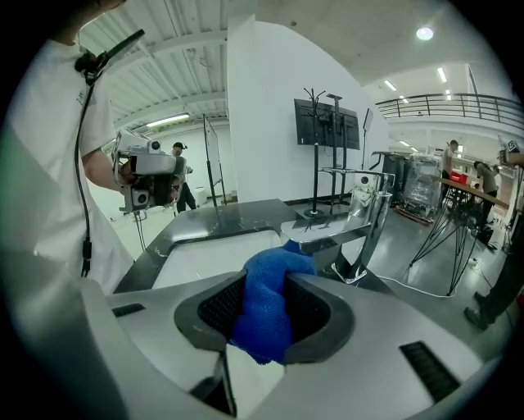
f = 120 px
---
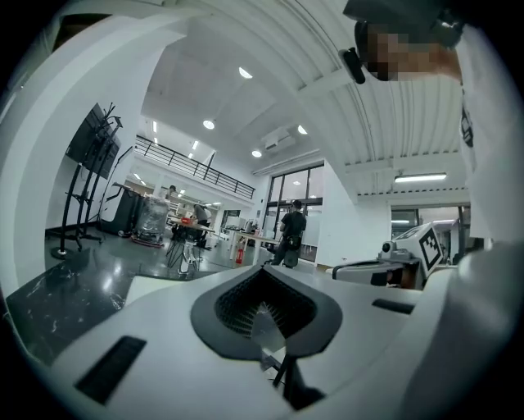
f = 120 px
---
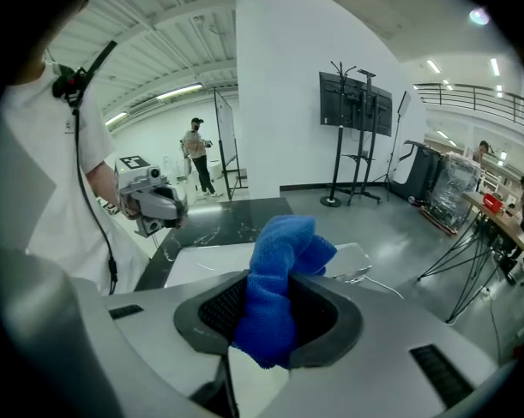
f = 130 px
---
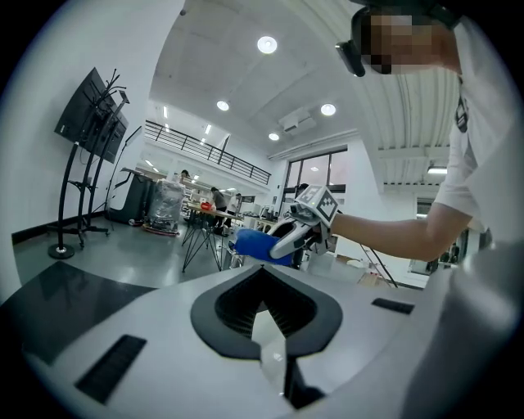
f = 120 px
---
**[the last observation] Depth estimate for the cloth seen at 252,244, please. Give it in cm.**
23.6

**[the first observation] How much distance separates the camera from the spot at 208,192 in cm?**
399.2

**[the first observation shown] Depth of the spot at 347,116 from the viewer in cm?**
147.1

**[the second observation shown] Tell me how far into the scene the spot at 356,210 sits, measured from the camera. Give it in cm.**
360.1

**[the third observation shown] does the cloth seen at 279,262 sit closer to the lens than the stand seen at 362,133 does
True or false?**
True

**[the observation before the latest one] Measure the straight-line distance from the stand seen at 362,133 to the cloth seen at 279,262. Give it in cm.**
192.9

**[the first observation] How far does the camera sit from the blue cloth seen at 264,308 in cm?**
7.5

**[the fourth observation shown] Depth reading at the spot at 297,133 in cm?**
614.7

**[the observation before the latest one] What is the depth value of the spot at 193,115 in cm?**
318.5

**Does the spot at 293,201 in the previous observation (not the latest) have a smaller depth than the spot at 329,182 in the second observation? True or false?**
True

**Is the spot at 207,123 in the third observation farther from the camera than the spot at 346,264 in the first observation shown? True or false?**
True

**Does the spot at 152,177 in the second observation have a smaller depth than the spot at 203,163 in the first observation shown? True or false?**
False

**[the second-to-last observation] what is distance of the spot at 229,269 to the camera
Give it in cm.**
32.4

